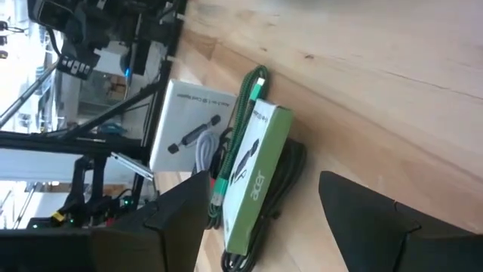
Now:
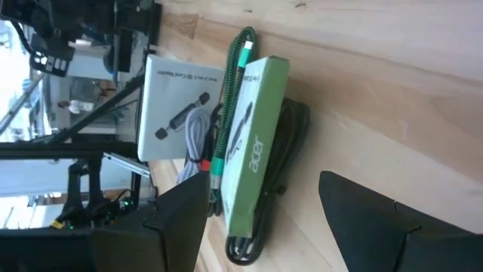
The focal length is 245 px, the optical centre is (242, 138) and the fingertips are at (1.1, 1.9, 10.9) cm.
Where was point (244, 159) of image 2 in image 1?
[247, 188]
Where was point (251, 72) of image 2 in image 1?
[261, 110]
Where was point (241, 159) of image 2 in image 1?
[245, 187]
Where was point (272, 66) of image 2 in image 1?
[278, 115]
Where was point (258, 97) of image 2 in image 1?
[264, 138]
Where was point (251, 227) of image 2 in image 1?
[247, 246]
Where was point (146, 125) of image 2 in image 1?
[160, 141]
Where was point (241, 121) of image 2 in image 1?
[248, 152]
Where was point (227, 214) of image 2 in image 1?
[226, 233]
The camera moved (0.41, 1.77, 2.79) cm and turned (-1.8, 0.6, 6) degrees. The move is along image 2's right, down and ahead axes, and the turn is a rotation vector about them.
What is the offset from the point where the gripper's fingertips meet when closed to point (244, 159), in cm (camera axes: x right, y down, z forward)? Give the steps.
Same point in image 1: (247, 188)
Lens distortion: small
Corrected for the turn = (247, 188) rotated by (1.8, -0.6, -6) degrees = (249, 179)
Parallax in y = 179 − 159 = 20 px
Pixels from centre = 179 − 138 = 41 px
Depth = (focal length × move down − pixels from centre × move ahead) ÷ parallax = (245 × 1.77 − 41 × 2.79) ÷ 20 = (433.65 − 114.39) ÷ 20 = 319.26 ÷ 20 = 16.0 cm
Right of the camera = (x − centre x) × depth ÷ focal length = (244 − 242) × 16.0 ÷ 245 = 0.1 cm
Down from the camera = (y − centre y) × depth ÷ focal length = (159 − 138) × 16.0 ÷ 245 = 1.4 cm
From the fingertips = (right, down, depth) − fingertips = (0.1, 1.4, 16.0) − (1.1, 1.9, 10.9) = (-1.0, -0.5, 5.1) cm
Would closing now pinch that exact spot? no
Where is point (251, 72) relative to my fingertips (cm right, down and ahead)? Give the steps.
Same point in image 1: (261, 110)
Lens distortion: small
Corrected for the turn = (261, 110) rotated by (1.8, -0.6, -6) degrees = (255, 100)
Parallax in y = 100 − 72 = 28 px
Pixels from centre = 100 − 138 = -38 px
Depth = (focal length × move down − pixels from centre × move ahead) ÷ parallax = (245 × 1.77 − (-38) × 2.79) ÷ 28 = (433.65 − (-106.02)) ÷ 28 = 539.67 ÷ 28 = 19.3 cm
Right of the camera = (x − centre x) × depth ÷ focal length = (251 − 242) × 19.3 ÷ 245 = 0.7 cm
Down from the camera = (y − centre y) × depth ÷ focal length = (72 − 138) × 19.3 ÷ 245 = -5.2 cm
From the fingertips = (right, down, depth) − fingertips = (0.7, -5.2, 19.3) − (1.1, 1.9, 10.9) = (-0.4, -7.1, 8.4) cm
Would closing now pinch that exact spot? no
